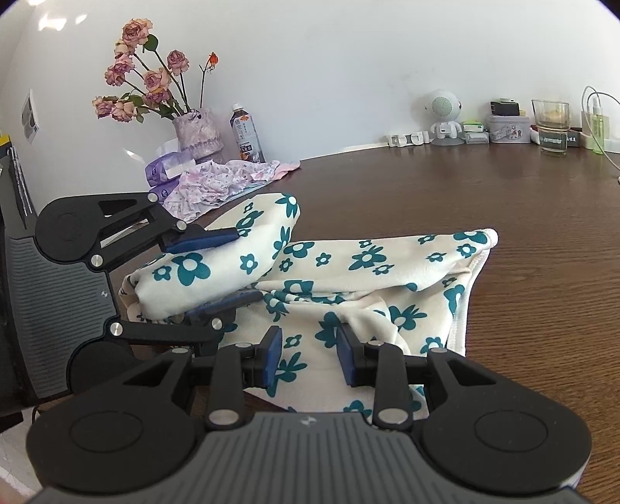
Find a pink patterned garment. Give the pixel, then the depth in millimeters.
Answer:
[217,182], 587 millimeters

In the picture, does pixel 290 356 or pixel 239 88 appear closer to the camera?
pixel 290 356

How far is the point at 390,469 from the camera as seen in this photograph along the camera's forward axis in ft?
0.126

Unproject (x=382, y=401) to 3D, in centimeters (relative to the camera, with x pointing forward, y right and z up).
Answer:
(6.1, 1.7, -3.3)

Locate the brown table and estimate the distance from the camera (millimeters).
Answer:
[484, 185], 327 millimeters

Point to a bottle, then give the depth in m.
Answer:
(245, 132), 0.733 m

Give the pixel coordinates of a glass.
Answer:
(550, 124)

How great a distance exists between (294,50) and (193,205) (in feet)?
1.622

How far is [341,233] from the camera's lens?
1.010 feet

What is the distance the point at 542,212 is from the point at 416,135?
0.448 metres

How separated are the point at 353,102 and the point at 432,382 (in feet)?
2.424

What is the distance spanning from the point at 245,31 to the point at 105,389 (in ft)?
2.940

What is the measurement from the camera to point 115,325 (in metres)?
0.127

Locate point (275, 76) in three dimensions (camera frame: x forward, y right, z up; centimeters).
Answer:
(67.6, -9.7, 51.0)

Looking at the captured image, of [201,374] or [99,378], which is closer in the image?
[201,374]

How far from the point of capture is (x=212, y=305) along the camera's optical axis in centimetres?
18.0

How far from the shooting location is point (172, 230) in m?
0.171

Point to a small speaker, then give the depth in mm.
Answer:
(444,112), 539 mm

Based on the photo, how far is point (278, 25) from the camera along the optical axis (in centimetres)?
58.4

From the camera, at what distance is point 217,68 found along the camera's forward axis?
701mm

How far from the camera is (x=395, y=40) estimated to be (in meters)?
0.527

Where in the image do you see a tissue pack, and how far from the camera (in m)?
[167, 167], 0.649 m

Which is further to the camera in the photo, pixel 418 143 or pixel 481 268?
pixel 418 143
